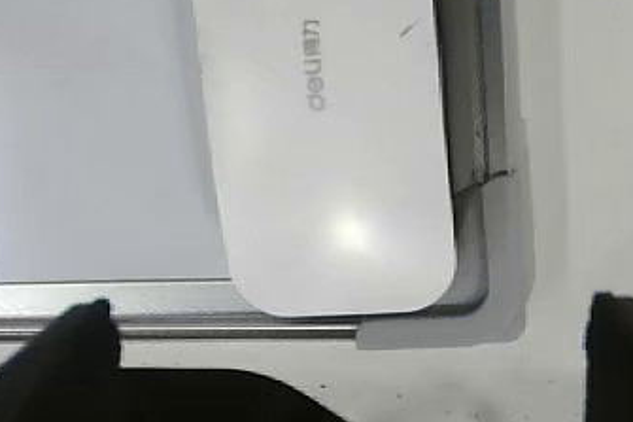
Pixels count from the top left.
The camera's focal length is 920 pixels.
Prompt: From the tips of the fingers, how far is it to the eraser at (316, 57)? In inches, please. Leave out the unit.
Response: 5.2

